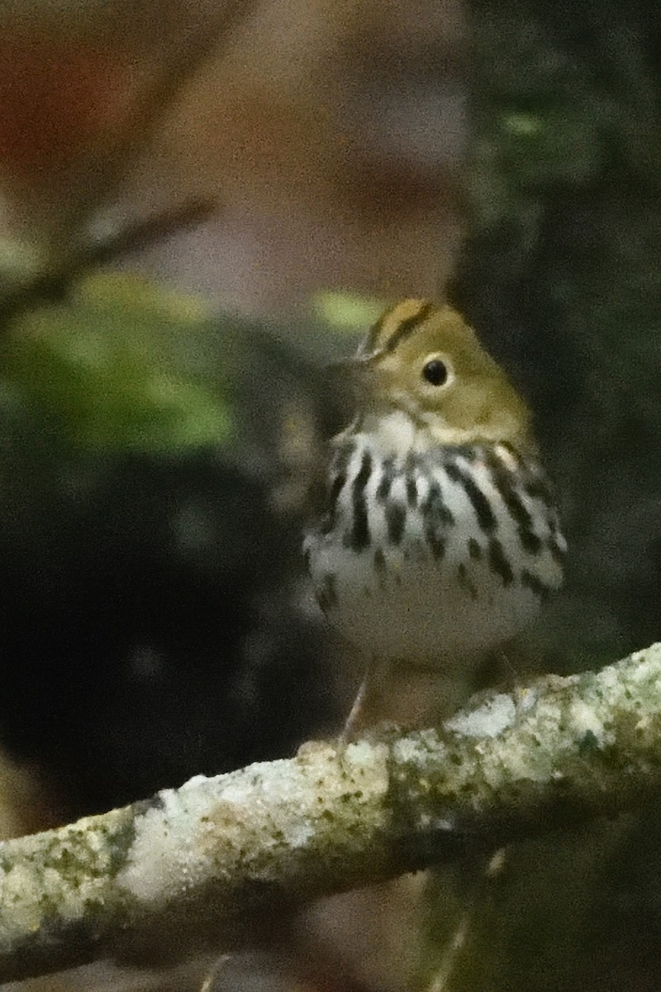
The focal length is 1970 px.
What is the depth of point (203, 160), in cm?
47.6
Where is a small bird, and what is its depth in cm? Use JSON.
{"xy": [432, 507], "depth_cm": 41.9}
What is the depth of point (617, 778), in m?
0.382
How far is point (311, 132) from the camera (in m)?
0.479
